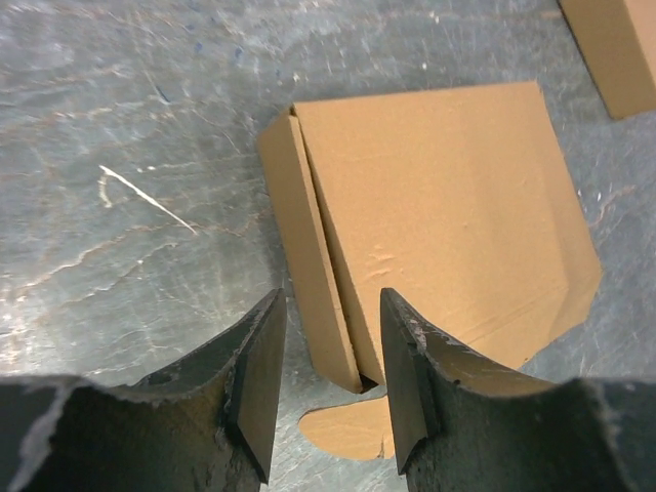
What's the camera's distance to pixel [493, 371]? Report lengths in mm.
It's 75 millimetres away.
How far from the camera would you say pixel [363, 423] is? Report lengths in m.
I'd estimate 0.244 metres.
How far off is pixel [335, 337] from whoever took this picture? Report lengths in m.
0.255 metres, roughly.
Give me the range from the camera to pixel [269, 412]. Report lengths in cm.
I'd estimate 10.8 centimetres.
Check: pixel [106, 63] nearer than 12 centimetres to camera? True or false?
False.
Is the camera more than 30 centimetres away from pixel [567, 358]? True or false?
True.
